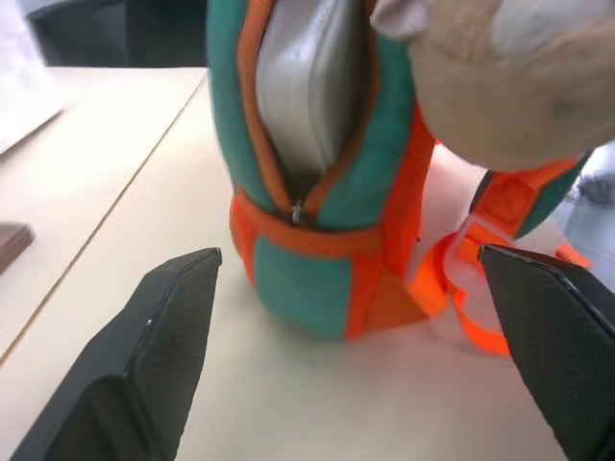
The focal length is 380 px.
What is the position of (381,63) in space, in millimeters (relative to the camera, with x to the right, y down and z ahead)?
(19, -43, 97)

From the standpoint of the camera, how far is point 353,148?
0.11m

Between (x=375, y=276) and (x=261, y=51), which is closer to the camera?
(x=261, y=51)

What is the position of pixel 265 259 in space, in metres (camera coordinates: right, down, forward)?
(-0.016, 0.011, 0.146)

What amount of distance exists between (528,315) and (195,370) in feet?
0.23

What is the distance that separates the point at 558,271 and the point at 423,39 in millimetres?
59

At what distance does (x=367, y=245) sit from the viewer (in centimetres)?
12.9

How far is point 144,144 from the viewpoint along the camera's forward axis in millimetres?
368

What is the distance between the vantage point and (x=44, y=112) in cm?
40.9

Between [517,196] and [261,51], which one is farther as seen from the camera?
[517,196]

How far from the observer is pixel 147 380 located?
0.201 feet

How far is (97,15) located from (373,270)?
926 mm

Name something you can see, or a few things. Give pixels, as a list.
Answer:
- white box [307, 85]

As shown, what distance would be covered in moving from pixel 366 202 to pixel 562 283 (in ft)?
0.20

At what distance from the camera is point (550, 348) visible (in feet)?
0.24

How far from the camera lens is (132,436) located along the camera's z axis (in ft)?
0.20

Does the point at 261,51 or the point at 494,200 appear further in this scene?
the point at 494,200

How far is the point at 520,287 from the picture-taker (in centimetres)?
8.2
